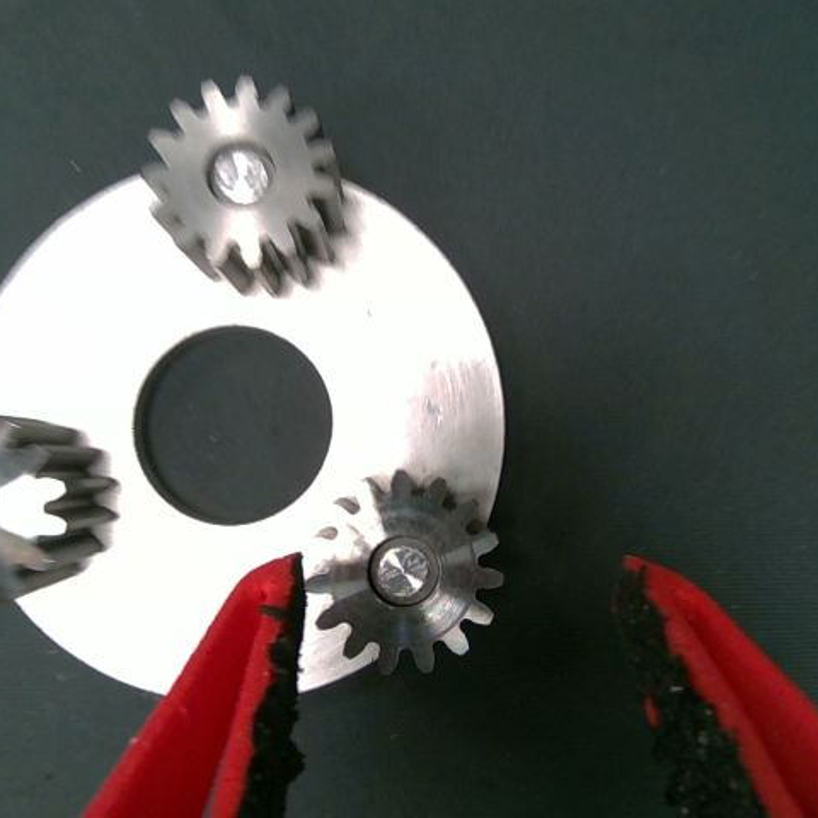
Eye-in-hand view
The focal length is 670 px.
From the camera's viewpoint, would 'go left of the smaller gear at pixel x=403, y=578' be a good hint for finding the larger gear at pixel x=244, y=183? yes
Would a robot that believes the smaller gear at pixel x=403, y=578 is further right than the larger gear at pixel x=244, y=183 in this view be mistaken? no
